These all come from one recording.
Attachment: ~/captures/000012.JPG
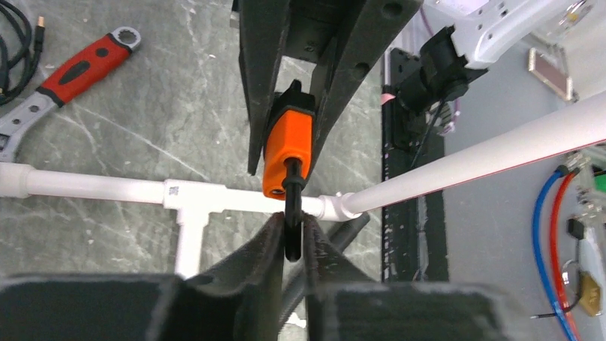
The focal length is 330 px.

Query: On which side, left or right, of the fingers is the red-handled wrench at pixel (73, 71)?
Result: Left.
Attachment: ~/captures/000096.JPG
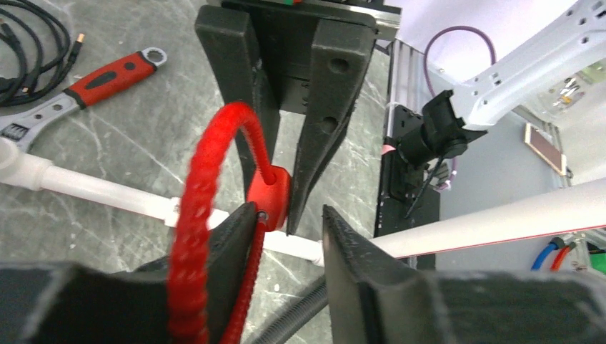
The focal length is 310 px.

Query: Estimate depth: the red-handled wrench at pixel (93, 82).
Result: 36.7 centimetres.
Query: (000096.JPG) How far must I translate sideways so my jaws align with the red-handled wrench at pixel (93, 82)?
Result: Left 24.7 centimetres.
